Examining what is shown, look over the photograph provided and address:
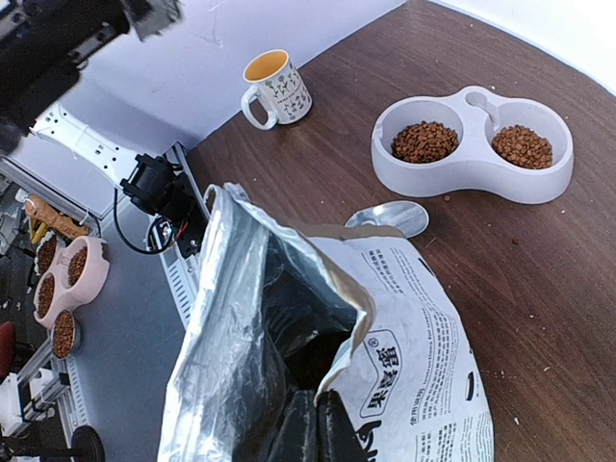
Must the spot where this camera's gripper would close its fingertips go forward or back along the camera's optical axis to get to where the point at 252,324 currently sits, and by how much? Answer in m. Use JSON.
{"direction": "forward", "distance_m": 0.023}

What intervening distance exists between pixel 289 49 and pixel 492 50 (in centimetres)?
44.0

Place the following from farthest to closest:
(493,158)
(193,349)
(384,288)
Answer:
(493,158)
(384,288)
(193,349)

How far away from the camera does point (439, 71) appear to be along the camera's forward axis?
524 mm

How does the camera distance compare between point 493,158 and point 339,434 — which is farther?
point 493,158

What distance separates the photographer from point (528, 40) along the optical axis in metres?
0.485

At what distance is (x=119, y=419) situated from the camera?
1.472 ft

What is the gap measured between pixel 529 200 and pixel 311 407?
41.6 cm

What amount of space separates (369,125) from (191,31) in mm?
405

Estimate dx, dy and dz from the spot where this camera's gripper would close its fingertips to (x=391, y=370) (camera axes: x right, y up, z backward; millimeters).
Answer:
(36, -13, -51)

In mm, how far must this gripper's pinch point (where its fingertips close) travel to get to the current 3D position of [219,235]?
68

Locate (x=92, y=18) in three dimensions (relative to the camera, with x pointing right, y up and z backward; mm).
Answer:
(-138, 132, -143)

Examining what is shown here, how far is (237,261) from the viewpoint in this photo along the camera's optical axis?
0.392 feet

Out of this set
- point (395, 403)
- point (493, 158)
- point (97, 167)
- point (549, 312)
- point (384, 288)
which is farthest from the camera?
point (97, 167)

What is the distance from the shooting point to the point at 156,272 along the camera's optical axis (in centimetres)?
55.5

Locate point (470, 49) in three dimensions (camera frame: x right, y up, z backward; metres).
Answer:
(0.309, 0.353, -0.525)

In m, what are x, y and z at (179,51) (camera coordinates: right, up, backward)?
(-0.270, 0.360, -0.558)

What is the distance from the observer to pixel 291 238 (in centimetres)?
12.4

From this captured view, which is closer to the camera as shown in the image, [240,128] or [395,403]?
[395,403]

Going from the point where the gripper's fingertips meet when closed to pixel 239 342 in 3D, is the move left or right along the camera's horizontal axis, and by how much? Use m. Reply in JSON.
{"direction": "left", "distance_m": 0.028}

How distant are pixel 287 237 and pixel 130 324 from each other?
550mm

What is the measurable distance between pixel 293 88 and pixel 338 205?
224mm

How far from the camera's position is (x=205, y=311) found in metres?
0.106

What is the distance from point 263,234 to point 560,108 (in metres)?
0.550

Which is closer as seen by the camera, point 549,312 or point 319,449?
point 319,449

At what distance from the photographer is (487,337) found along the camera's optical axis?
331mm

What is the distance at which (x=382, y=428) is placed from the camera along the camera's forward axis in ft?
0.416
